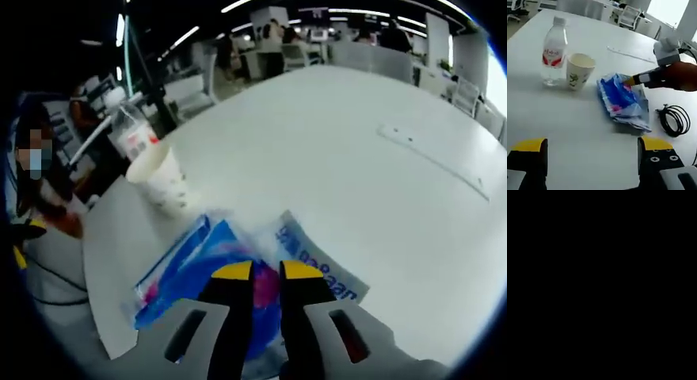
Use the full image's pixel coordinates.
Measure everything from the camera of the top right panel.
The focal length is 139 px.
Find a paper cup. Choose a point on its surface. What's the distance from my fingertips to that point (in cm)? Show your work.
Where the fingertips would meet: at (590, 132), depth ≈ 12.4 cm
Paper cup: at (578, 71), depth ≈ 32.0 cm
Ahead = object depth - fingertip depth = 32.0 - 12.4 = 19.6 cm
Right of the fingertips ≈ -3.0 cm
Down from the fingertips ≈ -6.9 cm
Straight-line distance = √(ahead² + right² + down²) = √(19.6² + (-3.0)² + (-6.9)²) = 21.0 cm
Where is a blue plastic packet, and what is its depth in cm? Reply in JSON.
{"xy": [623, 101], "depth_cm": 33.7}
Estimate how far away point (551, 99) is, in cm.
31.6
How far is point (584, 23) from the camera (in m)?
0.91
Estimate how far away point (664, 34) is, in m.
3.34
